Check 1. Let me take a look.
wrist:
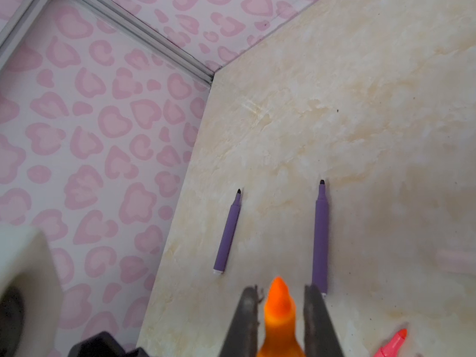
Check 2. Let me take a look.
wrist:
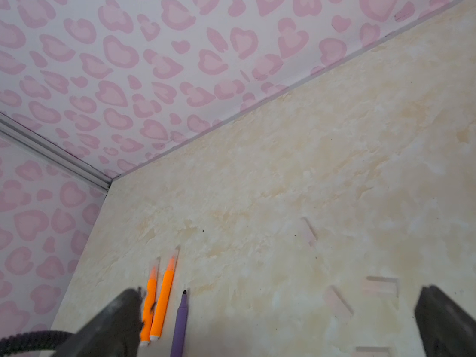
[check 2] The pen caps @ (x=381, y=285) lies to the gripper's right.
